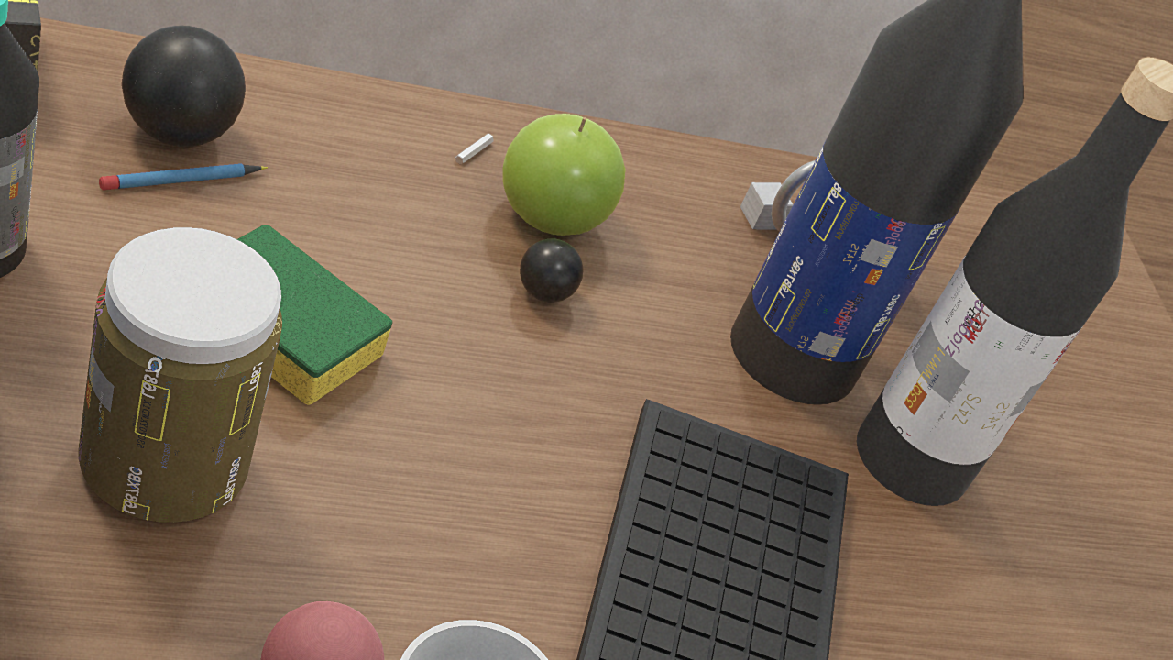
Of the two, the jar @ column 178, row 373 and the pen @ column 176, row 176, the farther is the pen.
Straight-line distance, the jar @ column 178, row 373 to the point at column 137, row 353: 21mm.
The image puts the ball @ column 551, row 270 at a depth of 978mm.
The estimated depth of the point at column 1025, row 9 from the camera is 3194mm.
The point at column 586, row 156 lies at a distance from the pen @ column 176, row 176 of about 254mm.
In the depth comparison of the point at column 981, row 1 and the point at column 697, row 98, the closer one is the point at column 981, row 1.
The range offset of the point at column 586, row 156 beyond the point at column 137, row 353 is 284mm.
